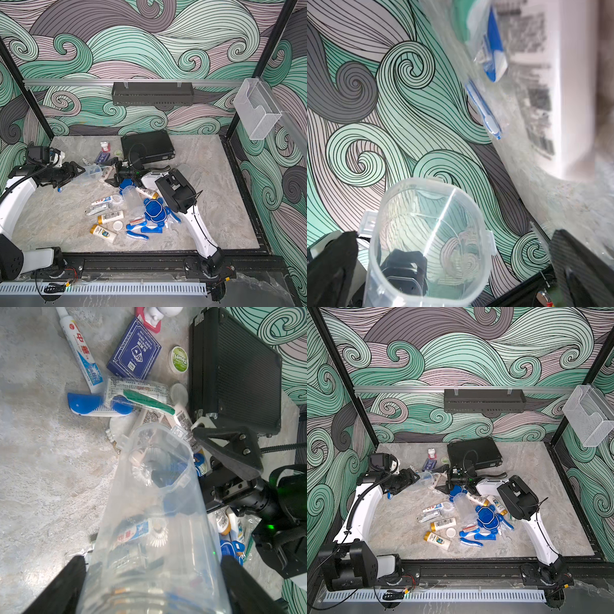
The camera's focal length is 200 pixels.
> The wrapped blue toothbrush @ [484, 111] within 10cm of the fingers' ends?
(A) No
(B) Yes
A
